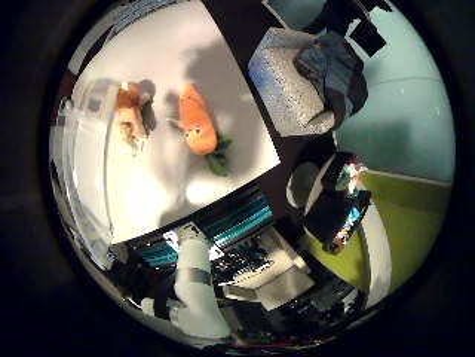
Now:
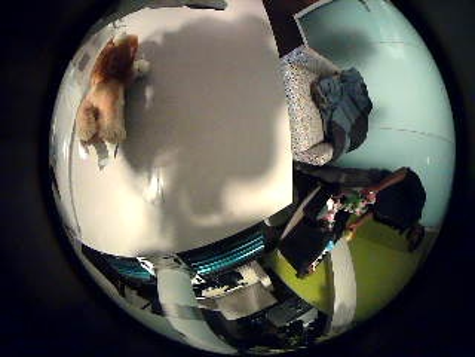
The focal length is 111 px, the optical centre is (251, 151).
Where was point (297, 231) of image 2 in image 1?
[318, 204]
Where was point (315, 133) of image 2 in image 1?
[313, 104]
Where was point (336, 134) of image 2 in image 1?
[333, 99]
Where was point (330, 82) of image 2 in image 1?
[311, 52]
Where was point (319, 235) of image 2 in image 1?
[341, 204]
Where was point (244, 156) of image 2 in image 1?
[221, 130]
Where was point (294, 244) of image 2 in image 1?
[319, 220]
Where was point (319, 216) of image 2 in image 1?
[338, 184]
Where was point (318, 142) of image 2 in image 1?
[318, 111]
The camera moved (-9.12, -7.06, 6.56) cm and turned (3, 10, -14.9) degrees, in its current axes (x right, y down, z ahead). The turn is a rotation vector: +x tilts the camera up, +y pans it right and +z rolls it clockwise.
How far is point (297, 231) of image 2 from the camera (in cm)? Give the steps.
In image 1: (318, 204)
Lens distortion: too large to triangulate
Depth by eye ≈ 73.9 cm
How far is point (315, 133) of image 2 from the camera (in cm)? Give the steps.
In image 1: (313, 104)
Lens distortion: too large to triangulate
Depth by eye ≈ 83.8 cm
